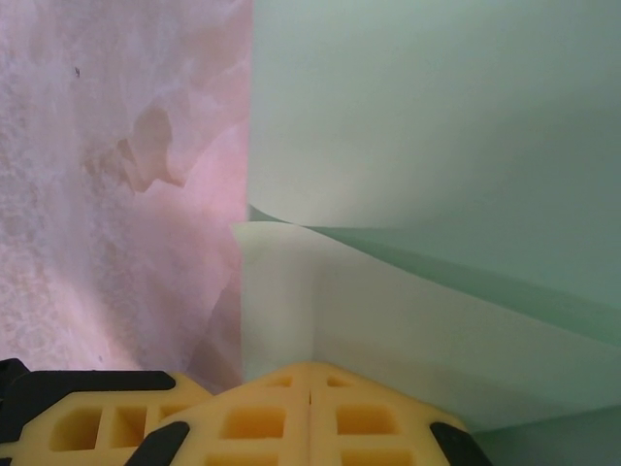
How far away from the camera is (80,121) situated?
16.5 centimetres

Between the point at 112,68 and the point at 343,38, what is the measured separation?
10.4 centimetres

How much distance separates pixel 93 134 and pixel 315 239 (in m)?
0.123

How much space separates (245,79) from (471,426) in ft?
0.294

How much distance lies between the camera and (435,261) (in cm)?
6.9

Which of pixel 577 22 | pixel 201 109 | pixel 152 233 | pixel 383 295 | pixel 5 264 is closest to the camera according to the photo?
pixel 577 22

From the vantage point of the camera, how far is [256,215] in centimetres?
9.9

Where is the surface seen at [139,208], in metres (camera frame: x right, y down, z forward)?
(-0.064, -0.011, 0.141)

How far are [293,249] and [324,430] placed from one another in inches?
1.67

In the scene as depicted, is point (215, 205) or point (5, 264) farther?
point (5, 264)

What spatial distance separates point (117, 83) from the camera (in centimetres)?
13.6

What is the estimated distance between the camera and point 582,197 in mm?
53

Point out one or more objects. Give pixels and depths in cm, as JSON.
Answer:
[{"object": "paper", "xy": [437, 145], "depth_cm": 6.5}, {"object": "pale blotch", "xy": [145, 155], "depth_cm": 13.2}]

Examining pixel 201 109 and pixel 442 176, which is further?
pixel 201 109

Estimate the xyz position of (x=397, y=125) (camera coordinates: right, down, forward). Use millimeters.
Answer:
(16, -20, 69)

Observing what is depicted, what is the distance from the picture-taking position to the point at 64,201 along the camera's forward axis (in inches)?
7.66

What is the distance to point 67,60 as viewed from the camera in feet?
0.532

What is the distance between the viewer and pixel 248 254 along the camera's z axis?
4.08 inches
